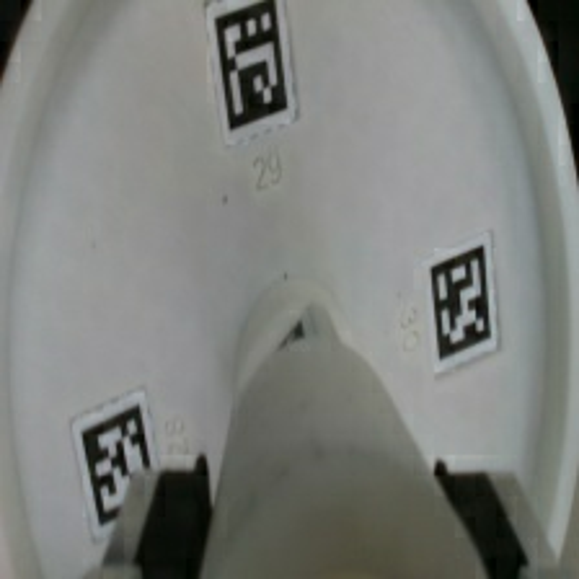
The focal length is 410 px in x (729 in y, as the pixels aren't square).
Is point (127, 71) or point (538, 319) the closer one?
point (127, 71)

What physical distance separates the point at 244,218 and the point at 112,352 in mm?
51

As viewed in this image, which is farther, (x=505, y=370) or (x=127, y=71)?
(x=505, y=370)

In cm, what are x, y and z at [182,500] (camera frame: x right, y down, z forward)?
(-2.2, 2.4, 8.1)

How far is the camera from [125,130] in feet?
0.426

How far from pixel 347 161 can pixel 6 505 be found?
0.417 feet

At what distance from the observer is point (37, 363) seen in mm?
134

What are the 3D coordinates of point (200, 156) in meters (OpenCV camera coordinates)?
(-0.031, -0.024, 0.134)

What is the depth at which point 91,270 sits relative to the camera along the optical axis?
0.437 feet

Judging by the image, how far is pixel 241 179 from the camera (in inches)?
5.36

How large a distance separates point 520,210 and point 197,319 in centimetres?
11.7

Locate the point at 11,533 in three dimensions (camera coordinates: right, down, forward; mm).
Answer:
(-90, 45, 130)

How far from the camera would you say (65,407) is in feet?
0.448

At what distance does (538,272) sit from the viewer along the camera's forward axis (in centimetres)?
14.9

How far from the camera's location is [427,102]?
0.141 metres

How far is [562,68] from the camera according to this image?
5.87 inches

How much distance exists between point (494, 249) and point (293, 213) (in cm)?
7.4

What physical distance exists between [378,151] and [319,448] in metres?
0.089

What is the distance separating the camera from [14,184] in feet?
0.405

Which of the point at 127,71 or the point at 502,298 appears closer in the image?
the point at 127,71
